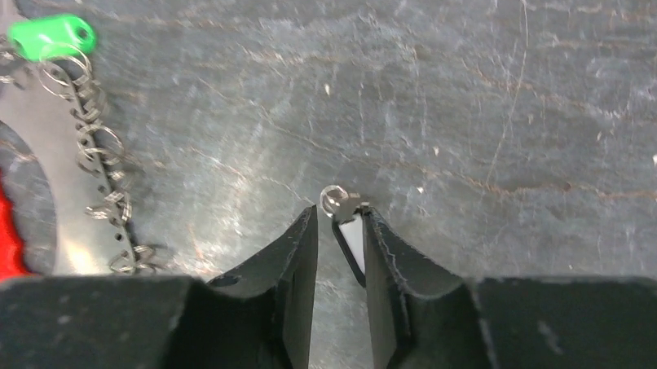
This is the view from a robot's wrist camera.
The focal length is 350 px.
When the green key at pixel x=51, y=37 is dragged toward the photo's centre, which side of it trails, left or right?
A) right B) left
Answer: B)
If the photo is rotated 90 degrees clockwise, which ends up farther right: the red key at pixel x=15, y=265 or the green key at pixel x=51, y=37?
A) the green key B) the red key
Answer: A)
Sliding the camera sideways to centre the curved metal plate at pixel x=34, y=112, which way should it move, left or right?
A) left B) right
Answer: A)
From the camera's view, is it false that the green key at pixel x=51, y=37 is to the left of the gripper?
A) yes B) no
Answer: B)
